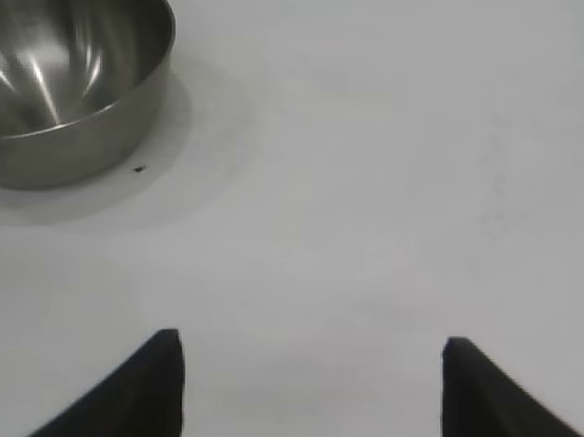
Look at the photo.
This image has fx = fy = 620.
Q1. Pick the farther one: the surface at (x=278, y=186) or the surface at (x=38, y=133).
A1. surface at (x=278, y=186)

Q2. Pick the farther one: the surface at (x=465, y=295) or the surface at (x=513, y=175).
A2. surface at (x=513, y=175)

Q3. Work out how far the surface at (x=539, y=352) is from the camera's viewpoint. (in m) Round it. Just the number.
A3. 0.35

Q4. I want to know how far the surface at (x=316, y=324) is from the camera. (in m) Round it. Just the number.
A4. 0.36

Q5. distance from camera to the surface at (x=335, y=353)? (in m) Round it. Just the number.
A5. 0.35

